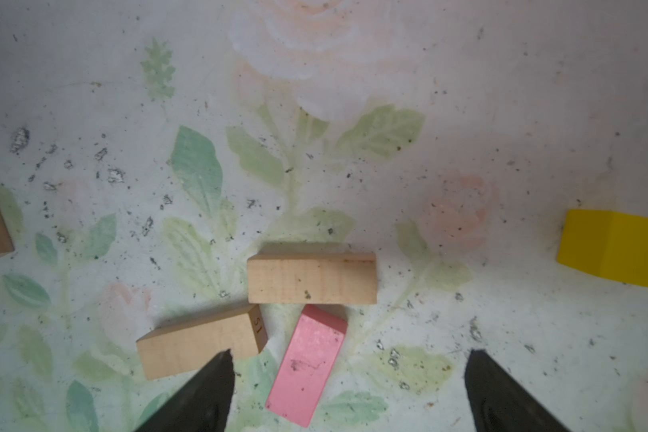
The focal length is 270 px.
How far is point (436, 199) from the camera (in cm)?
15.9
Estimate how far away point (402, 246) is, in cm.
16.3
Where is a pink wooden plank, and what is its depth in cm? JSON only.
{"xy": [307, 365], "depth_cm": 15.9}
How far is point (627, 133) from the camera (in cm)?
14.9
